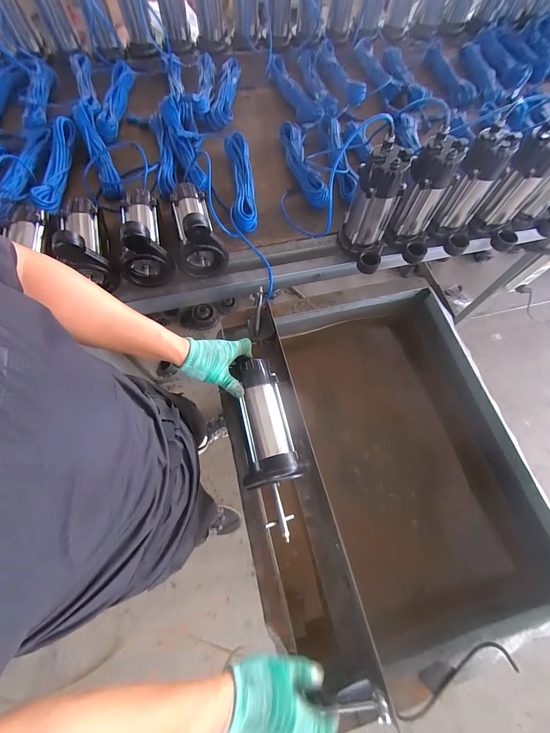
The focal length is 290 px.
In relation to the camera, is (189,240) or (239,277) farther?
(239,277)

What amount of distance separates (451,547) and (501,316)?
4.493 feet

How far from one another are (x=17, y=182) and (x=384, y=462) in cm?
125.1

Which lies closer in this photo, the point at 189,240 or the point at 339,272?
the point at 189,240

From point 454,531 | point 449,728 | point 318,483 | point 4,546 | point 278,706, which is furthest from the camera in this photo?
point 449,728

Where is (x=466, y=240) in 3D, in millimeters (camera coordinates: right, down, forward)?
(503, -331, 758)

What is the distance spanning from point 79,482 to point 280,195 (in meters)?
0.852

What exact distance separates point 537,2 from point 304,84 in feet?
3.713

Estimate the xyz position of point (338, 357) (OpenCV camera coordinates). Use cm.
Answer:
(18.8, -2.6, 86.1)

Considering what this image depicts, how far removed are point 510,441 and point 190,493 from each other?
2.147 ft

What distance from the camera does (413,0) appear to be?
1077 millimetres

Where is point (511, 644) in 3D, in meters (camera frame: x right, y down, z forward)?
(0.402, 0.472, 0.491)

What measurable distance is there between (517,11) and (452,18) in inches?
12.52

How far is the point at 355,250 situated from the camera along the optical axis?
2.481 ft

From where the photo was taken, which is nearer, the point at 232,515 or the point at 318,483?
the point at 318,483

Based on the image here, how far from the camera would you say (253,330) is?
675 millimetres

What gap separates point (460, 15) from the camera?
3.808 feet

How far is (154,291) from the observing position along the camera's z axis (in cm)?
70.5

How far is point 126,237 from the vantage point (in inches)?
23.28

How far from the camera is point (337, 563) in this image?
526mm

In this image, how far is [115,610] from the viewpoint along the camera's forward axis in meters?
1.102

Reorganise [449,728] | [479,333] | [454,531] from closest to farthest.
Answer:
[454,531], [449,728], [479,333]

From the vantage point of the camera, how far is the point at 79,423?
10.26 inches
